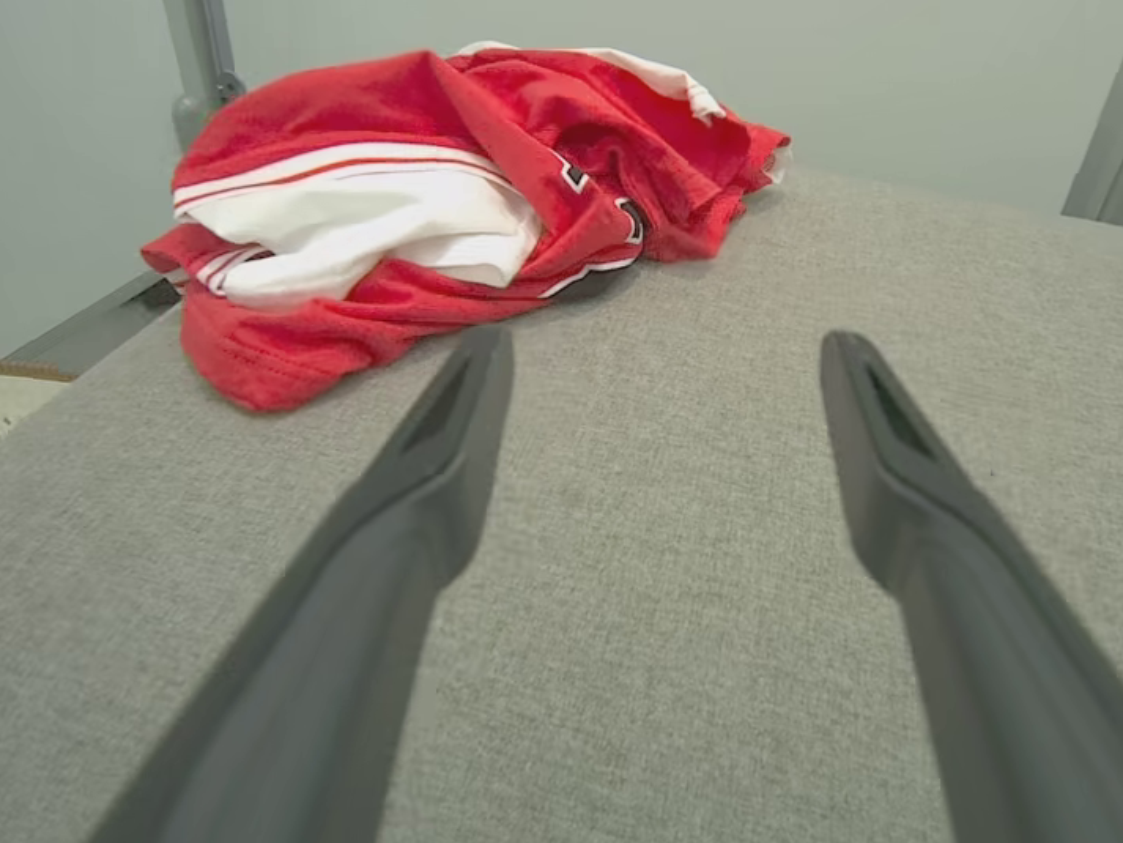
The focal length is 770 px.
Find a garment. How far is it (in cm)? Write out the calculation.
Position in the image: (481, 174)
Opposite edges: (413, 53), (507, 316)
Size in pixels = sqrt((507 - 413)**2 + (316 - 53)**2) = 279 px
Real size ~ 12.2 cm
Depth = focal length * real size / size in pixels = 770 * 12.2 / 279 = 33.7 cm
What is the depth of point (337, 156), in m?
0.32
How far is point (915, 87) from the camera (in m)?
0.74
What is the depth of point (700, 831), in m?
0.18
